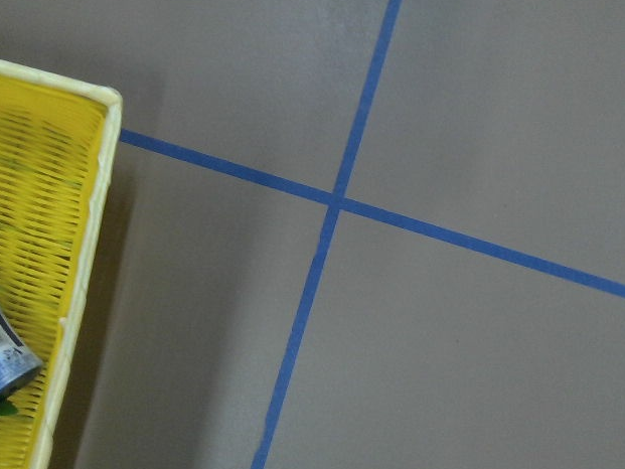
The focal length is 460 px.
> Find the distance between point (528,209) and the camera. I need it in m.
0.38 metres
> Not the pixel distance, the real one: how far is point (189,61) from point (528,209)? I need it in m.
0.30 metres
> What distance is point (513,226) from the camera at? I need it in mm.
382 millimetres
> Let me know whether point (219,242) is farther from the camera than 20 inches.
No
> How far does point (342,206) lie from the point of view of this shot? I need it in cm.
37 centimetres
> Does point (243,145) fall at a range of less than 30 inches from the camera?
Yes
